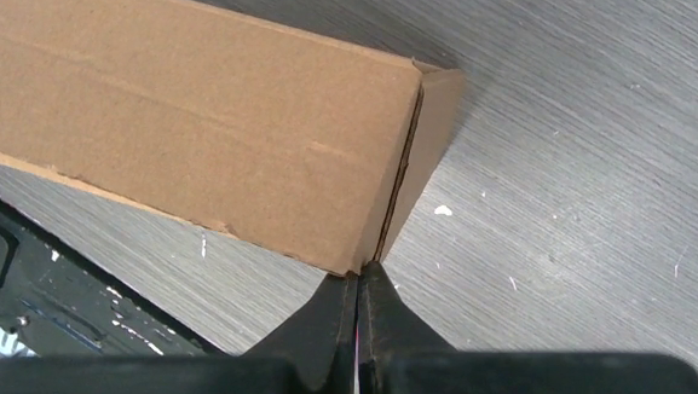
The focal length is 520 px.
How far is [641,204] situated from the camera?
30.0 centimetres

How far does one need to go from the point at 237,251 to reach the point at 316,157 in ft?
0.858

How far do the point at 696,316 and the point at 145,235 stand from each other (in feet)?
1.240

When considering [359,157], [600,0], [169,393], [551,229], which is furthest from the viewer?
[551,229]

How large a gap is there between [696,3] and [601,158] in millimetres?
93

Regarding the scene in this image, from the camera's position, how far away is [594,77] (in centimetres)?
29.0

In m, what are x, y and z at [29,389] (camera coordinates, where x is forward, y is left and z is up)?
(0.033, 0.020, -0.012)

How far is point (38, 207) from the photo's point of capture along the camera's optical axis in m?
0.419

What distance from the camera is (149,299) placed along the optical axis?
413 millimetres

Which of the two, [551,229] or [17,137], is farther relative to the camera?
[551,229]

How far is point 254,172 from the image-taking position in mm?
134

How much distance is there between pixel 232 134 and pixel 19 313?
0.415 m

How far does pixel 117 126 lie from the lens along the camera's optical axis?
0.465 ft

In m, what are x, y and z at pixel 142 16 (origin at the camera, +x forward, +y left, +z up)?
(0.149, 0.058, 0.051)

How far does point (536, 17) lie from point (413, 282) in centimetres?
18.0

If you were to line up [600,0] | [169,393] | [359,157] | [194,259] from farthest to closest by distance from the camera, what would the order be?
[194,259]
[600,0]
[359,157]
[169,393]

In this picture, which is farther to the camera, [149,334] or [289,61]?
[149,334]

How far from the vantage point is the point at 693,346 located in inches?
12.28

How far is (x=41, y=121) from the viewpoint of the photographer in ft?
0.478

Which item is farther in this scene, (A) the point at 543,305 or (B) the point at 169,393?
(A) the point at 543,305

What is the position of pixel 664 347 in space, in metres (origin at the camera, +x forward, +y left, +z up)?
(0.317, -0.198, -0.094)

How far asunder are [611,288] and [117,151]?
293 mm

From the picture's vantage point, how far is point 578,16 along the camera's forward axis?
11.21 inches
